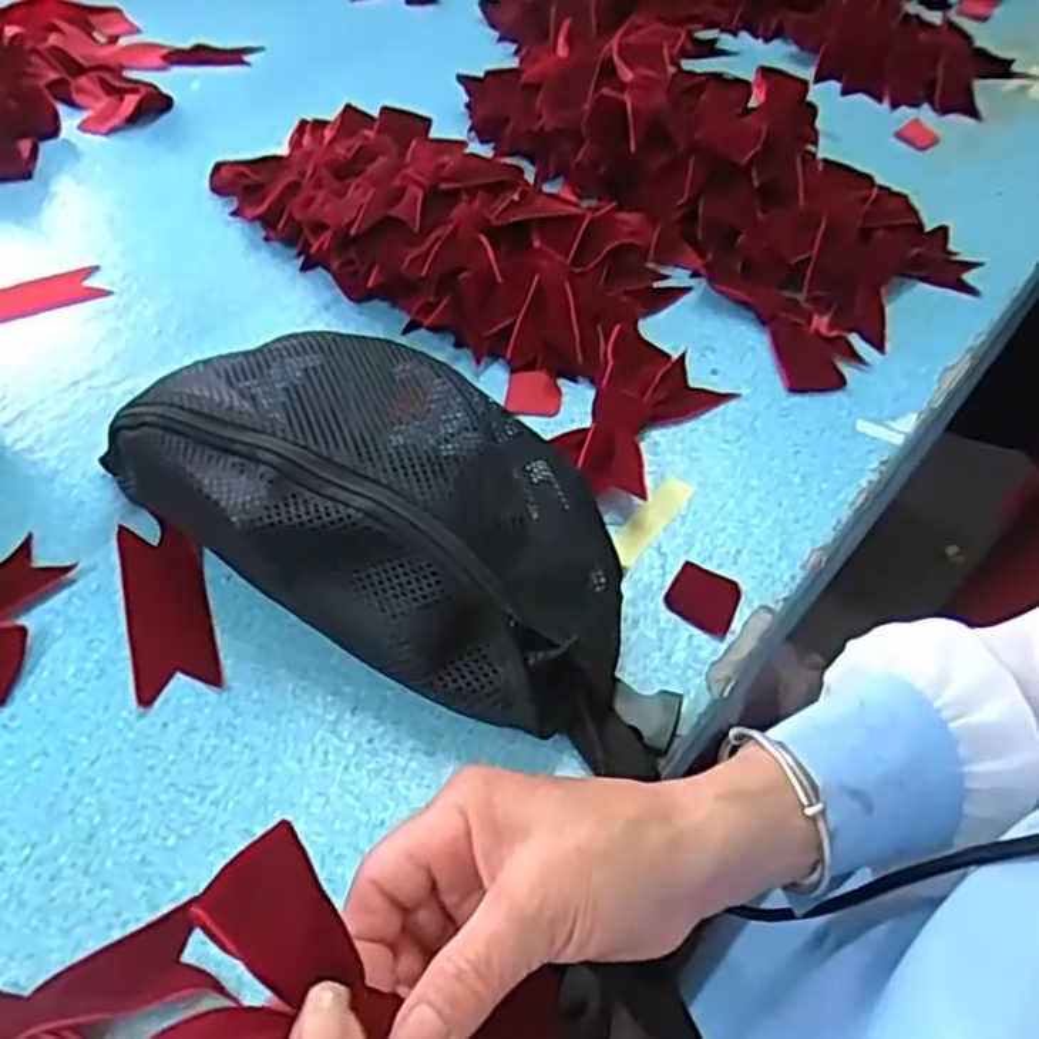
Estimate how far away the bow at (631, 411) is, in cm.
52.2
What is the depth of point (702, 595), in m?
0.448
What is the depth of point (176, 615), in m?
0.443
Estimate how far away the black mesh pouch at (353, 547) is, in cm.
43.0
